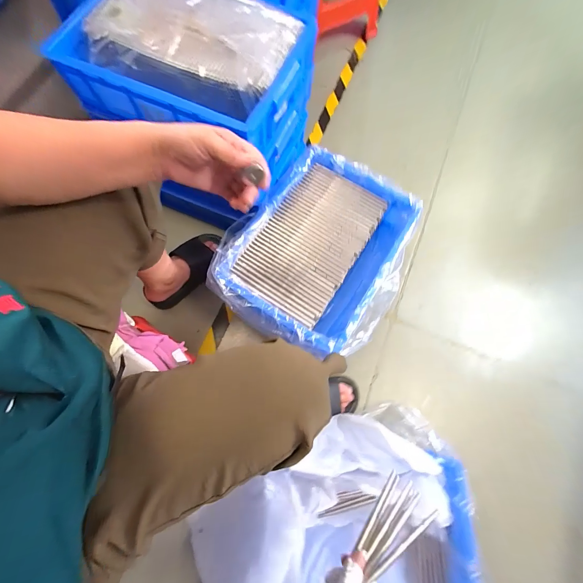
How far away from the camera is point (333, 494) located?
2.016 feet

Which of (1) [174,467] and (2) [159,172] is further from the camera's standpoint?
(2) [159,172]

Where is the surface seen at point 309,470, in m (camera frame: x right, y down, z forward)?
(0.035, 0.355, 0.588)

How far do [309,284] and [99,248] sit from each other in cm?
38.5

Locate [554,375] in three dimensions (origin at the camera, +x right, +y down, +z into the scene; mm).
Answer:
(720, 231, 812)

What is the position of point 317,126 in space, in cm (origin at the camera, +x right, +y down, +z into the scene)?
(8.7, -54.7, 97.9)

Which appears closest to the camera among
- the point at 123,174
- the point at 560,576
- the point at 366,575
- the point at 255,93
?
the point at 123,174

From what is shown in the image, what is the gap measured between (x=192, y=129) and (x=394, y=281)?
1.922ft

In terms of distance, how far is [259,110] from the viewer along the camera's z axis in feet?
1.65

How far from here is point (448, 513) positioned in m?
0.56

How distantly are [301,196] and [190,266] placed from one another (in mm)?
328

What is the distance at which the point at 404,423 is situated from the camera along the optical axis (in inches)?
26.90

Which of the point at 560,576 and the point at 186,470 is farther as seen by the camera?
the point at 560,576

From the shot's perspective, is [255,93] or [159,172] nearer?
[159,172]

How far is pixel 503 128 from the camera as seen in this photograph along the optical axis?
132.7 cm

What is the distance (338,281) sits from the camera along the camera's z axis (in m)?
0.64

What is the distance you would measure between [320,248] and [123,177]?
1.363 feet

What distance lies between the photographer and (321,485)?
62.0 cm

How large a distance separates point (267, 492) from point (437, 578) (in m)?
0.42

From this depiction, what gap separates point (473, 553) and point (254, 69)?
3.212 ft

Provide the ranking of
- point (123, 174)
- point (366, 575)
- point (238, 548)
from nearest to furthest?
point (123, 174) < point (366, 575) < point (238, 548)

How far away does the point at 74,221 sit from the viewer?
0.39m

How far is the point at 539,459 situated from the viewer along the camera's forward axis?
31.24 inches
